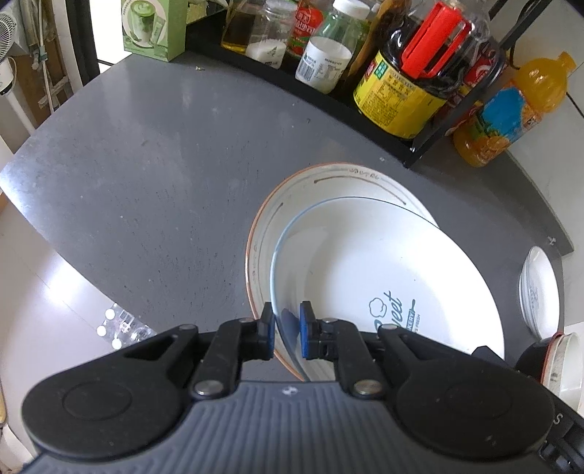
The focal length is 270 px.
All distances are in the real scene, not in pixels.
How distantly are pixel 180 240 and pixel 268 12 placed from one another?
10.63 inches

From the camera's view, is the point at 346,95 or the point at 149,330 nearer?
the point at 149,330

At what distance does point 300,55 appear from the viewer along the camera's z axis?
306mm

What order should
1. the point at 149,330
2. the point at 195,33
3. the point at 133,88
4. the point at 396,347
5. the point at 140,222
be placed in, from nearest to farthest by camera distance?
1. the point at 396,347
2. the point at 149,330
3. the point at 140,222
4. the point at 133,88
5. the point at 195,33

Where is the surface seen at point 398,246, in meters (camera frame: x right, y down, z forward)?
(0.085, 0.003, 0.199)

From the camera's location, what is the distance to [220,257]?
216 mm

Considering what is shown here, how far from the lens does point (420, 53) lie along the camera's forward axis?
0.20 metres

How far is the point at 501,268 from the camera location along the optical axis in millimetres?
325

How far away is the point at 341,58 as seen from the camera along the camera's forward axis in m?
0.26

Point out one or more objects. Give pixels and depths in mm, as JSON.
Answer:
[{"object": "white plate", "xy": [383, 263], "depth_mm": 197}]

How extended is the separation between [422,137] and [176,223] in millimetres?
322

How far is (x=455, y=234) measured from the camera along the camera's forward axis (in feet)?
1.02

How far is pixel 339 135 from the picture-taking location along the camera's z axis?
30.6cm

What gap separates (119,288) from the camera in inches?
7.21

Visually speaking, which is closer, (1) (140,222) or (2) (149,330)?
(2) (149,330)

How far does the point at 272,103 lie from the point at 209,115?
7.9 cm

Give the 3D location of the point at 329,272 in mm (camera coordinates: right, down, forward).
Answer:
(28, 21, 183)

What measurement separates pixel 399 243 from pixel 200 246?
159mm
